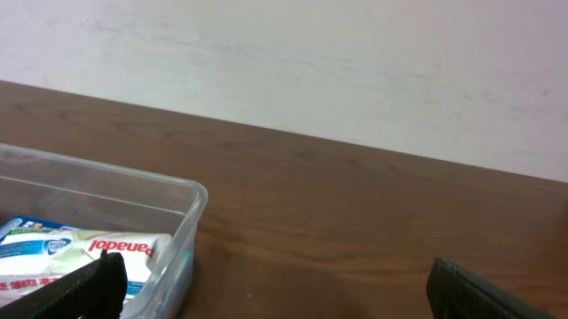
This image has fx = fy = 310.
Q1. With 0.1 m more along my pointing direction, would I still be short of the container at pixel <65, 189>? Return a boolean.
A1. true

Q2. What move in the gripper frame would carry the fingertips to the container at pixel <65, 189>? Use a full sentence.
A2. Move 19.4 cm to the left, 6.2 cm down and 17.0 cm forward.

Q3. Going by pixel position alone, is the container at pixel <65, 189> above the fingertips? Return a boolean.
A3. True.

